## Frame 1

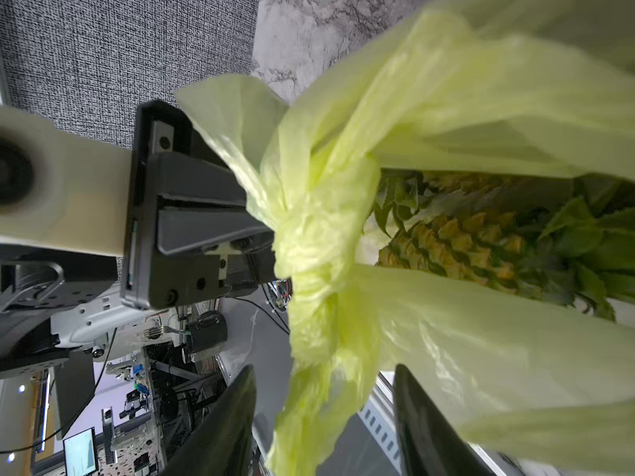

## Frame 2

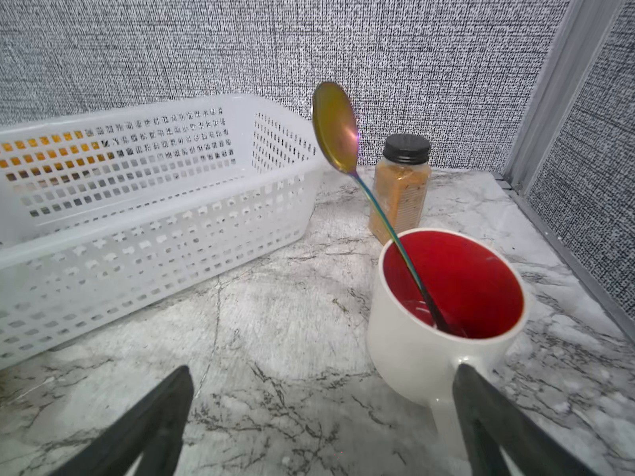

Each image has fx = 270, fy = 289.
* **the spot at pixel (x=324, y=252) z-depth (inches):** 12
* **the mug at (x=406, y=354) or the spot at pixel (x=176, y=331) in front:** mug at (x=406, y=354)
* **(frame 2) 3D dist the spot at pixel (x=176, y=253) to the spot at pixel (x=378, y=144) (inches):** 14
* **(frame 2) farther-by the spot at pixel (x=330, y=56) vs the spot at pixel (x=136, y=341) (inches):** 7
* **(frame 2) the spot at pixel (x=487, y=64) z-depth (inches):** 15
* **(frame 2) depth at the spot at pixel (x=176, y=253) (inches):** 9
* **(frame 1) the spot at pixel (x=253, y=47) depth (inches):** 22
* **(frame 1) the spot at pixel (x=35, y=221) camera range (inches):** 3
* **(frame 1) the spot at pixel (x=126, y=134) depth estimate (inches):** 22
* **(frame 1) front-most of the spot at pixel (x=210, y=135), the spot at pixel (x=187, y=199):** spot at pixel (x=210, y=135)
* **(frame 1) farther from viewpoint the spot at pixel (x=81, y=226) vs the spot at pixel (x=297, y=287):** spot at pixel (x=81, y=226)
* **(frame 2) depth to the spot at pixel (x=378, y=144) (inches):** 18
